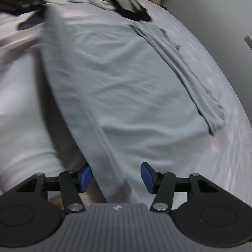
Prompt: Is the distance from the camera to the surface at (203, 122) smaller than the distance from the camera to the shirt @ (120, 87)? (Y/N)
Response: N

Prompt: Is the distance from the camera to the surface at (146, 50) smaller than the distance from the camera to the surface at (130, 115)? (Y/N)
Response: N

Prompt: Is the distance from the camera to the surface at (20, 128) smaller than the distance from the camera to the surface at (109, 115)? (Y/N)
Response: Y

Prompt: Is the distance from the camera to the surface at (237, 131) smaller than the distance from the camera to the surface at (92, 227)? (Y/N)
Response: N

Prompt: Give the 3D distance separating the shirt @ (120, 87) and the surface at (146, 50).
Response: around 19.3cm

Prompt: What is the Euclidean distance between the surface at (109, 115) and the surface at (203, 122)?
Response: around 26.7cm

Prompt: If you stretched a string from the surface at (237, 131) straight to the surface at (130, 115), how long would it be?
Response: around 65.4cm

